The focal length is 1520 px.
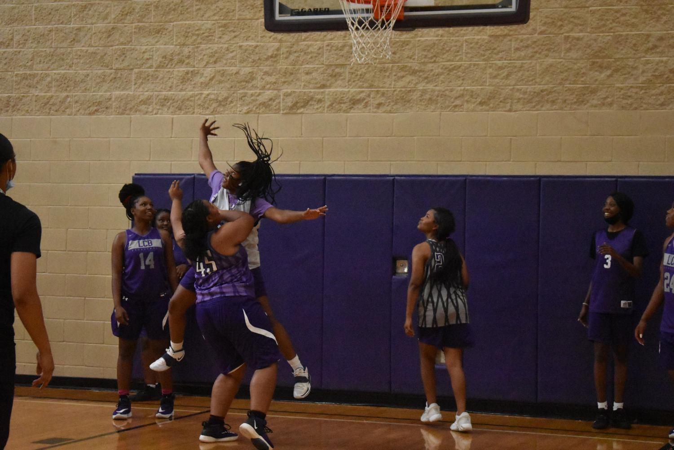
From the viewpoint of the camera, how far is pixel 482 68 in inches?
546

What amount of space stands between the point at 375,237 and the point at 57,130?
12.6 ft

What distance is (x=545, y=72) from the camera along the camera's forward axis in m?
13.6

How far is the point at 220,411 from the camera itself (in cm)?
1043

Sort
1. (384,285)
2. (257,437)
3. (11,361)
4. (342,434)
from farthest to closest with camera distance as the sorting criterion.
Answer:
(384,285), (342,434), (257,437), (11,361)

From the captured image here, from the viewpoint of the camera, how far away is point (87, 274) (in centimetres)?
1526

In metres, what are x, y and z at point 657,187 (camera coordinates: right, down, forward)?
(2.69, -0.32, 12.71)

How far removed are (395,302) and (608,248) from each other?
2.34m

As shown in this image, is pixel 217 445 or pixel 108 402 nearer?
pixel 217 445

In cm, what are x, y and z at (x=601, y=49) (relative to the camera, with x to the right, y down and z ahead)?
(235, -155, 1345)

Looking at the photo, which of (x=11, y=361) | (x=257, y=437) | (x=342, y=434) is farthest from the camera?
(x=342, y=434)

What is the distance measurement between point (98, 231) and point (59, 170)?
0.81 metres

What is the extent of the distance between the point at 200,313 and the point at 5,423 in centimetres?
427

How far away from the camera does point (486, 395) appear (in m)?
13.3

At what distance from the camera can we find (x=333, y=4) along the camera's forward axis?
40.8ft

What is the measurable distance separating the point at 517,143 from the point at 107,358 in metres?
4.64

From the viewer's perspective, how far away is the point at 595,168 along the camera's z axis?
44.0 feet

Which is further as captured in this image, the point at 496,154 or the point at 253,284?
the point at 496,154

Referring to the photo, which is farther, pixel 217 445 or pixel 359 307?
pixel 359 307

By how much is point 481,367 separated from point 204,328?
392cm

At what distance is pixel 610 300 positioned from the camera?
40.2 ft

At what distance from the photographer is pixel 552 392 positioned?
42.7 feet

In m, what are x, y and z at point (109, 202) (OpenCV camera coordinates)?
(-2.28, -0.23, 15.24)
